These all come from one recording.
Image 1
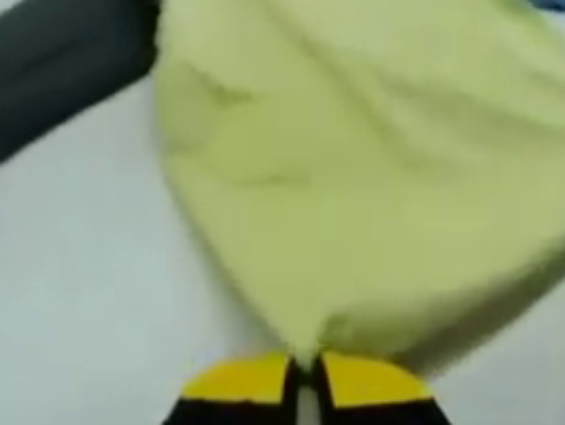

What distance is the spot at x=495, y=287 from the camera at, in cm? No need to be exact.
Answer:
Somewhere near 17 cm.
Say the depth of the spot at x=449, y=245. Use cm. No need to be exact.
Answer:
It's 17 cm away.
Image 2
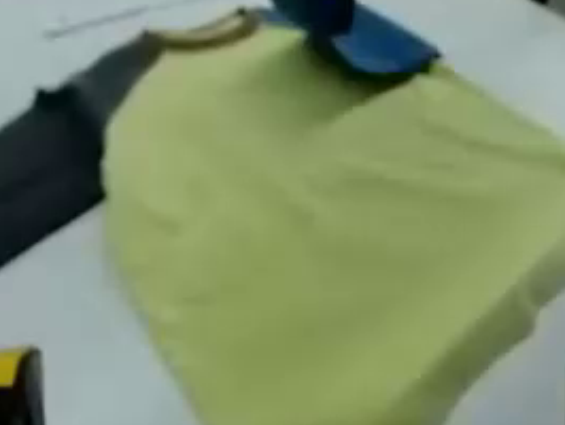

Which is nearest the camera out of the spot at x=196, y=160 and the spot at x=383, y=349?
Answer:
the spot at x=383, y=349
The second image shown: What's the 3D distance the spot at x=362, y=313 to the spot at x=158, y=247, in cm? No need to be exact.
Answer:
roughly 12 cm
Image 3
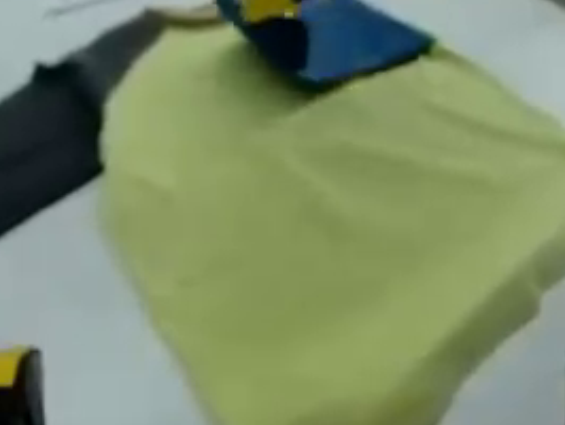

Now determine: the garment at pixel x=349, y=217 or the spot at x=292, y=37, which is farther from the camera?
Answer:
The spot at x=292, y=37, by depth.
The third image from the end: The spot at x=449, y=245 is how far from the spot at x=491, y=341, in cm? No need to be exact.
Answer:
I get 5 cm.
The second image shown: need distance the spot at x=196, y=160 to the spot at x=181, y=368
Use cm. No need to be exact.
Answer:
The distance is about 14 cm.
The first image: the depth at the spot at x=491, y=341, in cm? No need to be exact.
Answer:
About 17 cm from the camera.
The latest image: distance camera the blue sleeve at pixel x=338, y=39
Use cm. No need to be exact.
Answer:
Close to 39 cm.
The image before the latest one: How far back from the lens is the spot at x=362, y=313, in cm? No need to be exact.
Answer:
I'd estimate 22 cm.
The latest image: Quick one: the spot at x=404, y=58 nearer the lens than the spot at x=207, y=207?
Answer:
No.
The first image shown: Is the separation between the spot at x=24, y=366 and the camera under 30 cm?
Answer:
Yes.
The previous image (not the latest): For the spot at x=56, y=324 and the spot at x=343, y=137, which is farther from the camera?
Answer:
The farther one is the spot at x=343, y=137.
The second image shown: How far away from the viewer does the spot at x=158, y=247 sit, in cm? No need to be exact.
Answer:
Around 25 cm.
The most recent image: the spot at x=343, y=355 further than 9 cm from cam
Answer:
Yes.
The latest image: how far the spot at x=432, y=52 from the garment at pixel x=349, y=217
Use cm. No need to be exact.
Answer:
That's roughly 24 cm.
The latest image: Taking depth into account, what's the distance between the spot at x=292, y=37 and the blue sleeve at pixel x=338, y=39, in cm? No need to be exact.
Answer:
approx 10 cm
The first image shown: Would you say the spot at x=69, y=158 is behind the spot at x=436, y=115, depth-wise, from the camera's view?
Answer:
No.
